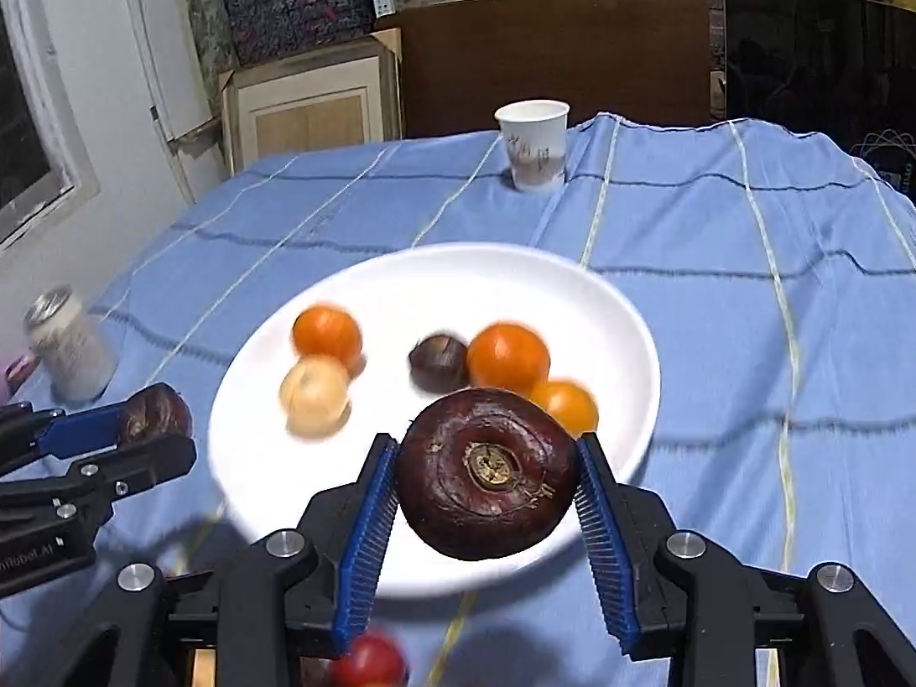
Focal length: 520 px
how wide the paper cup near [533, 125] is? Tell me briefly.
Answer:
6.0 cm wide.
Next: the orange near [506, 356] or the plate near [408, 295], which is closer to the camera? Tell me briefly.
Answer:
It's the orange.
